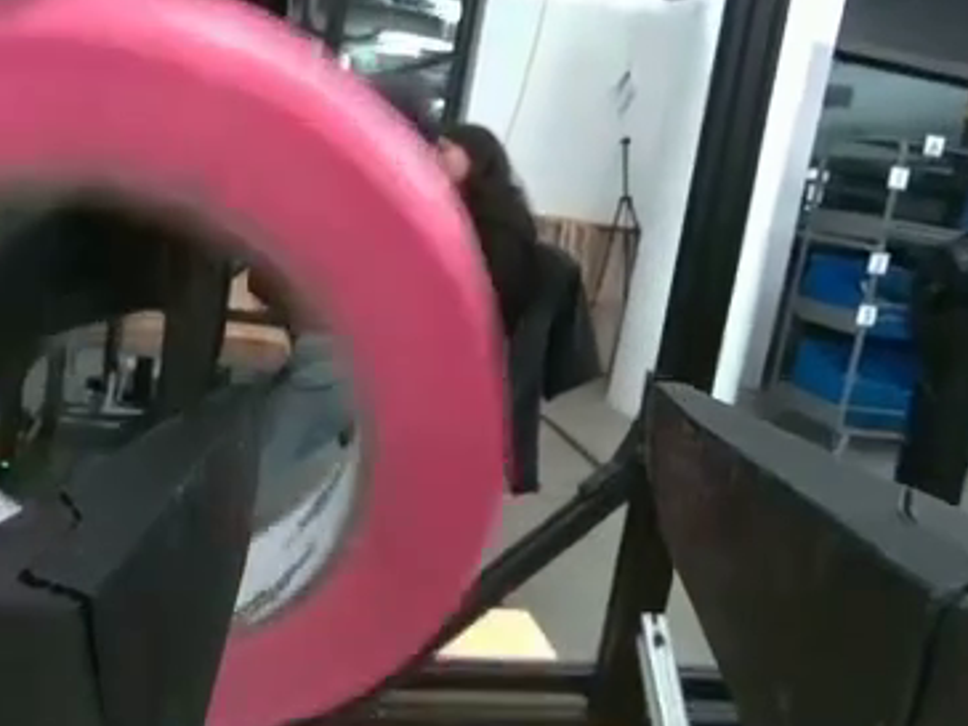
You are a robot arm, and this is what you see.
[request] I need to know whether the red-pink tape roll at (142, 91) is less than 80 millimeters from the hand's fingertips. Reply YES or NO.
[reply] YES.
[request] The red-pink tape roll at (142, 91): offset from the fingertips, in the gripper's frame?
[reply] Left by 38 millimeters, up by 40 millimeters and forward by 6 millimeters.
